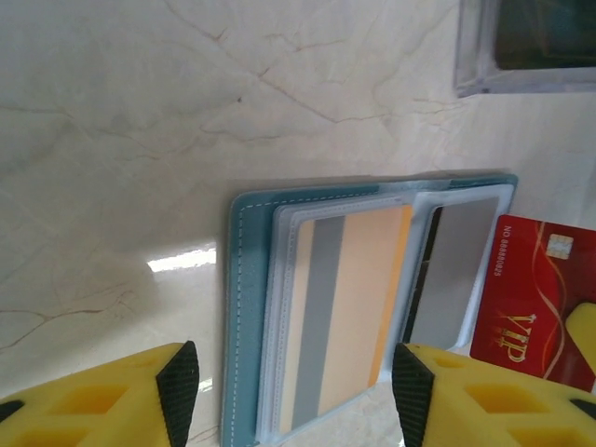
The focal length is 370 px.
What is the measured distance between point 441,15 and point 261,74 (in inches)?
2.91

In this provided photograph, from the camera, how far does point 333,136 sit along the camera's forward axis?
0.390 feet

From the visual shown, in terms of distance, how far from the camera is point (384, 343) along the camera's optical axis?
158mm

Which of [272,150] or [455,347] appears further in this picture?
[455,347]

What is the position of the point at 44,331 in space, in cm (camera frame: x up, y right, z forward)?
(-2.7, -6.2, 9.0)

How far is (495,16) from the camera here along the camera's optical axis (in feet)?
0.426

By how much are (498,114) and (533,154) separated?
49 mm

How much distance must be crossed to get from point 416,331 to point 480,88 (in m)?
0.107

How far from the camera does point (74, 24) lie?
0.073m

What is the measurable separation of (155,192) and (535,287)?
7.03 inches

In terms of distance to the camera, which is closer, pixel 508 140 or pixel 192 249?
pixel 192 249

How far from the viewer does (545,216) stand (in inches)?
9.23

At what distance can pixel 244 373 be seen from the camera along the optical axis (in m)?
0.124

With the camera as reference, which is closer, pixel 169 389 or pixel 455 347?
pixel 169 389

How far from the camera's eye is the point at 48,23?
0.071 meters

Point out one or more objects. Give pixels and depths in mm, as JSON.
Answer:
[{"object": "red credit card", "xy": [531, 303], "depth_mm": 178}, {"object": "gold credit card", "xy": [358, 298], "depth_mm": 137}]

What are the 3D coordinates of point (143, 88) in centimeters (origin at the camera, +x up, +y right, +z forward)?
(3.2, -3.4, 8.4)

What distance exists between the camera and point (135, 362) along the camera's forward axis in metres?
0.077
